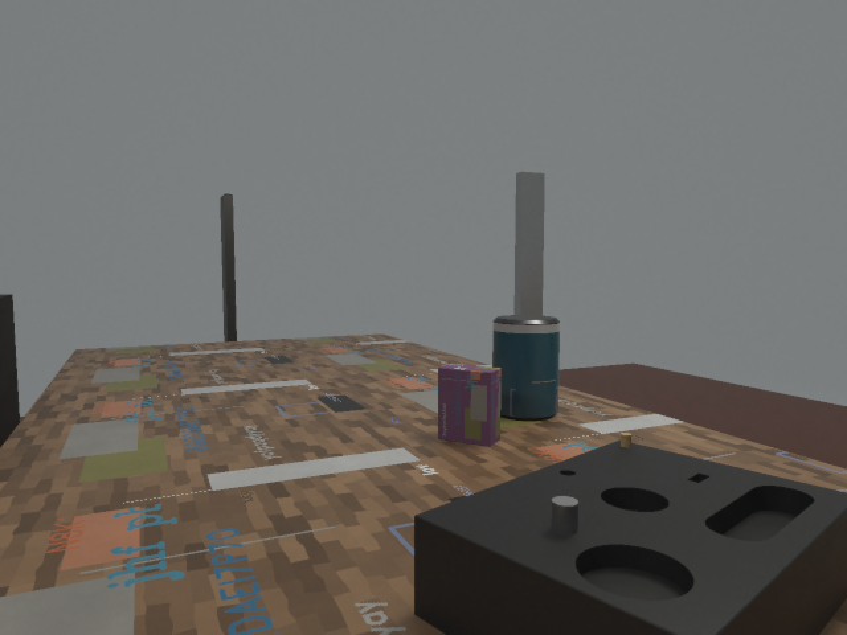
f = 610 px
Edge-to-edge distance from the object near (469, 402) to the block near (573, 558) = 16.3 cm
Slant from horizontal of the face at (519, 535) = 0 deg
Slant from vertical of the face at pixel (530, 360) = 0 deg
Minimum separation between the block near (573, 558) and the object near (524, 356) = 23.7 cm
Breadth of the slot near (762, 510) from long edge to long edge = 2.8 cm
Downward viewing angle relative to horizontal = 5 deg
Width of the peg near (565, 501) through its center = 1.2 cm
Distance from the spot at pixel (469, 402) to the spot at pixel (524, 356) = 10.9 cm
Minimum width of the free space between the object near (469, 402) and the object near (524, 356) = 7.5 cm
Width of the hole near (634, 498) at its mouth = 3.3 cm
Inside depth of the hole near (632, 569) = 1.0 cm
